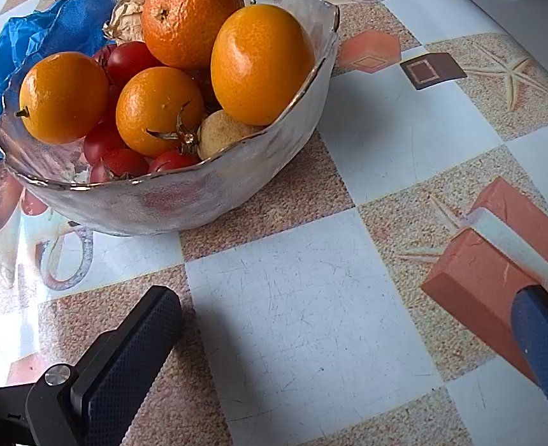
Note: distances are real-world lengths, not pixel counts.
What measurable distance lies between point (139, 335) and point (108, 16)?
0.459 ft

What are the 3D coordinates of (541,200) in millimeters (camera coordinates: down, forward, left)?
(-6, 115, -94)

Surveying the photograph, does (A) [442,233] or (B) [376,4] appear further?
(B) [376,4]

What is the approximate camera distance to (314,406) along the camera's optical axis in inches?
4.05

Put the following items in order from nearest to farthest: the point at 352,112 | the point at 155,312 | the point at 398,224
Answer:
1. the point at 155,312
2. the point at 398,224
3. the point at 352,112

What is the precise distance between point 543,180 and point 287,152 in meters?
0.095

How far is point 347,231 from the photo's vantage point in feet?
0.420

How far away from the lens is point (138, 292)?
0.129 m

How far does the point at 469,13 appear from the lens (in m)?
0.173

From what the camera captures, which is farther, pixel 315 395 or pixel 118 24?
pixel 118 24

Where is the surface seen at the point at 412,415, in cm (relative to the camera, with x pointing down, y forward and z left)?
(5.6, 9.6, -3.6)

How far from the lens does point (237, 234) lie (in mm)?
135

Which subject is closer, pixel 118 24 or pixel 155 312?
pixel 155 312

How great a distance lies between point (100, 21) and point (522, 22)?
1453 millimetres

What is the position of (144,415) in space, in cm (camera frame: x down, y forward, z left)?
(6.0, 10.7, 4.2)

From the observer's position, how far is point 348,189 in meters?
0.136

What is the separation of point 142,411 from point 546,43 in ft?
4.788

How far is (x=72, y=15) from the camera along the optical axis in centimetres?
14.1

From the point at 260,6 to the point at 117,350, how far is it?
0.102 m

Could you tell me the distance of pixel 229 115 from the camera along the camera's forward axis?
0.123 m

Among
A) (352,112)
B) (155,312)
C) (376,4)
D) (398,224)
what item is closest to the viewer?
(155,312)

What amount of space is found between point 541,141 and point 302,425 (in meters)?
0.135

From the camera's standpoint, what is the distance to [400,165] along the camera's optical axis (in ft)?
0.444
